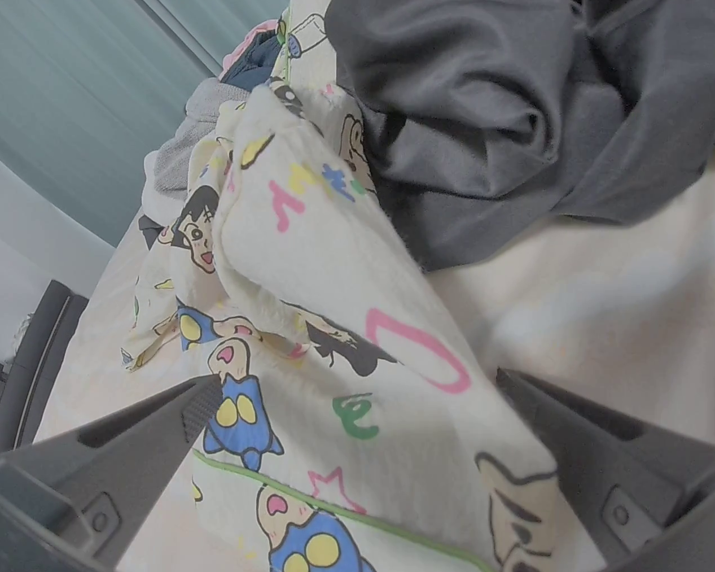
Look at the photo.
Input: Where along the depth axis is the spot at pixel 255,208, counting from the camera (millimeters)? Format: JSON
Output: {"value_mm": 66}
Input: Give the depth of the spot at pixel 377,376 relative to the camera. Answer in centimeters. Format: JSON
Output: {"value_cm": 10.7}
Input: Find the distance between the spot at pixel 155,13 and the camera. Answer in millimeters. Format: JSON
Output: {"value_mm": 701}
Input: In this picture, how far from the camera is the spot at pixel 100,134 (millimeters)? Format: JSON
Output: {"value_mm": 1110}
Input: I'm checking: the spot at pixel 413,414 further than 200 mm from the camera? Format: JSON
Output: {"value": false}
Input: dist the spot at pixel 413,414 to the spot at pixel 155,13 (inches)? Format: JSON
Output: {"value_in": 60.2}
